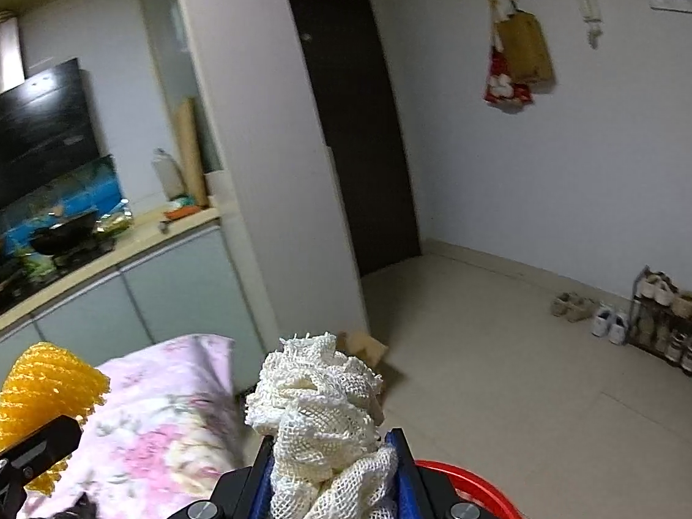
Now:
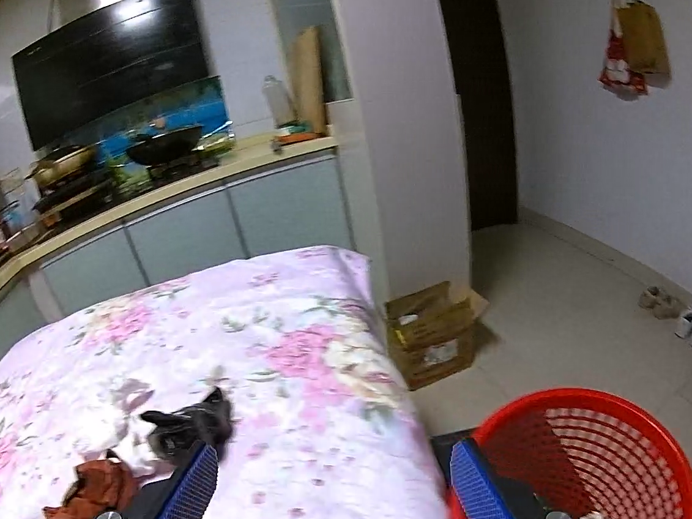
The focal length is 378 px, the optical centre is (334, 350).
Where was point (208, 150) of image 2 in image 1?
[108, 232]
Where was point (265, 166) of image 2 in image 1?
[155, 246]
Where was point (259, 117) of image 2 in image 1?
[151, 192]
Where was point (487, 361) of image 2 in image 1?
[395, 401]
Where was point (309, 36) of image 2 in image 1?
[186, 108]
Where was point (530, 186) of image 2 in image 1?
[429, 217]
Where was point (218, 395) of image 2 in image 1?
[85, 498]
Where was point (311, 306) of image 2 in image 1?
[162, 405]
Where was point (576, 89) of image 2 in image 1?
[463, 112]
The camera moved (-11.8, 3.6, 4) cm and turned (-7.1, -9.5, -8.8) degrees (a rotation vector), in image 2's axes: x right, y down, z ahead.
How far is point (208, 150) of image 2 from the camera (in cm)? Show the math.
In image 1: (108, 232)
Lens distortion: too large to triangulate
Estimated depth ≈ 142.5 cm
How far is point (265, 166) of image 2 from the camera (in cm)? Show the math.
In image 1: (155, 246)
Lens distortion: too large to triangulate
Estimated depth ≈ 110.4 cm
